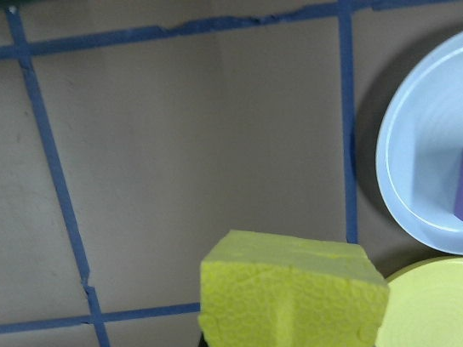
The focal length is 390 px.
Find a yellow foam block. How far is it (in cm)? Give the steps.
Position in the image: (294, 306)
Opposite edges: (199, 318), (379, 324)
Size in pixels = sqrt((379 - 199)^2 + (324 - 318)^2) = 180 px
Real size: about 5.6 cm
Distance from the camera = focal length * real size / size in pixels = 390 * 5.6 / 180 = 12.1 cm
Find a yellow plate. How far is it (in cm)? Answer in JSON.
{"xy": [452, 327], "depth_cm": 37.9}
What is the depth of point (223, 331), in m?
0.126
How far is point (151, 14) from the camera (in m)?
0.289
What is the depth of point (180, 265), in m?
0.359
